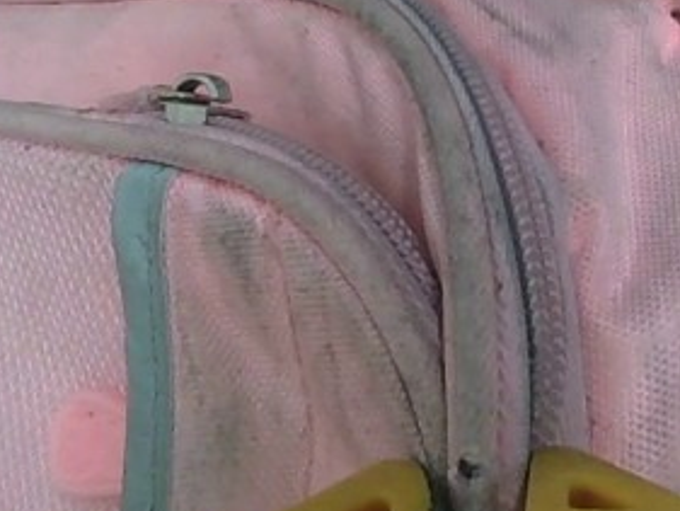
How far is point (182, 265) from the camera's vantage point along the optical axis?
13.6 cm

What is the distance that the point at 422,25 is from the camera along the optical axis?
5.13 inches

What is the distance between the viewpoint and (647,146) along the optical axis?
0.432 feet

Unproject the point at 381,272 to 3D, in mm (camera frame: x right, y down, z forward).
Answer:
(5, 2, 117)

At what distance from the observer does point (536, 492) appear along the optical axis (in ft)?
0.269

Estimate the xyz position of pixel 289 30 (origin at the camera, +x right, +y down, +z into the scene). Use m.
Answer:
(-0.008, -0.036, 0.150)

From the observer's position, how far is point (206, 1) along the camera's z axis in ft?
0.526

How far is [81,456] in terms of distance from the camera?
14.7cm

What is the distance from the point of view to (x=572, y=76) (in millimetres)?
138

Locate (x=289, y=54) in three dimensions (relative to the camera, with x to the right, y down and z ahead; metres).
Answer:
(-0.008, -0.032, 0.150)

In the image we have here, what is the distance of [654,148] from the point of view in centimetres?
13.1

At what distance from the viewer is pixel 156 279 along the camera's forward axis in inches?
5.42
